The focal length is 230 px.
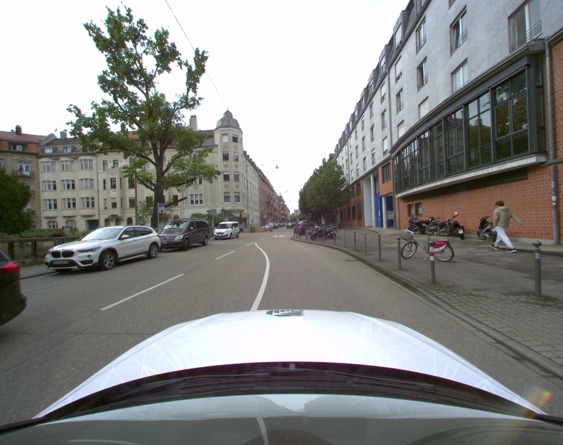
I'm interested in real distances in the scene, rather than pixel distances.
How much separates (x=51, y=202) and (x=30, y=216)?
39.4 metres

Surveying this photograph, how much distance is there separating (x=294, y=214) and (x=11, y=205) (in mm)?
20921

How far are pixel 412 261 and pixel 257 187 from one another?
55876 mm

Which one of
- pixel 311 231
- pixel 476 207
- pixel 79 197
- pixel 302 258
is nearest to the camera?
pixel 302 258

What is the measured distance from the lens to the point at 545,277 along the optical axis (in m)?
4.81

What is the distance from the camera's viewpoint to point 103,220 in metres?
42.9

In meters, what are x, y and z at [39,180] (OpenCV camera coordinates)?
(-46.11, -7.95, 43.76)

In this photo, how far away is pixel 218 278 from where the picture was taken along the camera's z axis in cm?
669

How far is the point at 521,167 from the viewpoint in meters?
9.54

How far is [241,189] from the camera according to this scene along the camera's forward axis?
4154 centimetres

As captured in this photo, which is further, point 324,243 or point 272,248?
point 324,243

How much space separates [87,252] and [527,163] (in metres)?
16.4

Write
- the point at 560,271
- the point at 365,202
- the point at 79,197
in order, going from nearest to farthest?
the point at 560,271, the point at 365,202, the point at 79,197

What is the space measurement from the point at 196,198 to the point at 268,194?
1560 inches

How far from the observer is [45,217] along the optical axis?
42984 millimetres

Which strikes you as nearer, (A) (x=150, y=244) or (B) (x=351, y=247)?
(A) (x=150, y=244)

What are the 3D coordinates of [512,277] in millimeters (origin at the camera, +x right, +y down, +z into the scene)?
(4998, 1171, 4928)

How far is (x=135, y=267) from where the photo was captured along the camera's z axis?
8783 mm

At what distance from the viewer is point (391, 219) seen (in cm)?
2641

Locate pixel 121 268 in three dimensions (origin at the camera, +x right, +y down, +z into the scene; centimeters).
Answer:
(-596, 170, 852)

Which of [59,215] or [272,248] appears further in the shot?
[59,215]

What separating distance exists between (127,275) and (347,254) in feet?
29.0

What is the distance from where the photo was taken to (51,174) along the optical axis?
4325 cm
